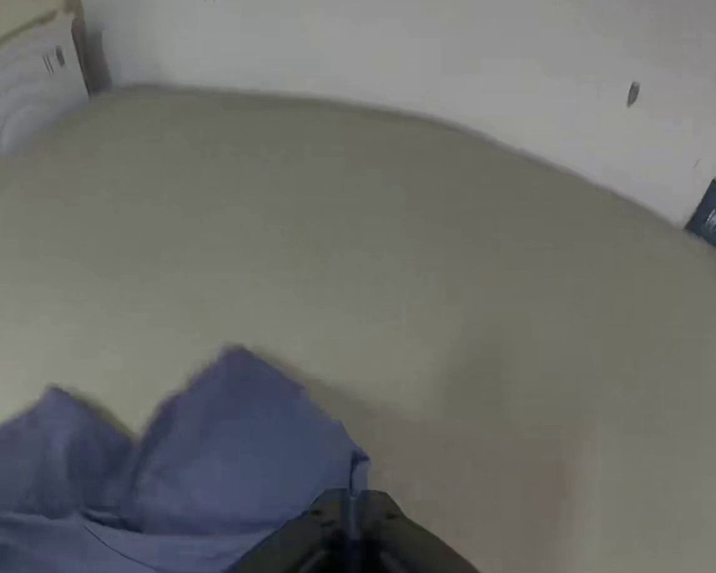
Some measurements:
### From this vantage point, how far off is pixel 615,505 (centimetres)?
18.3 cm, roughly.

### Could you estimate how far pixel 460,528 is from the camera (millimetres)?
184 mm from the camera.

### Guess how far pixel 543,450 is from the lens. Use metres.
0.220 m, roughly.

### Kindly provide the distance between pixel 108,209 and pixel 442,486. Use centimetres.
Looks like 55.4 cm.

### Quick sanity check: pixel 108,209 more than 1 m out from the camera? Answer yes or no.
No

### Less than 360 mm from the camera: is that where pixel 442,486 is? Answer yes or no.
Yes

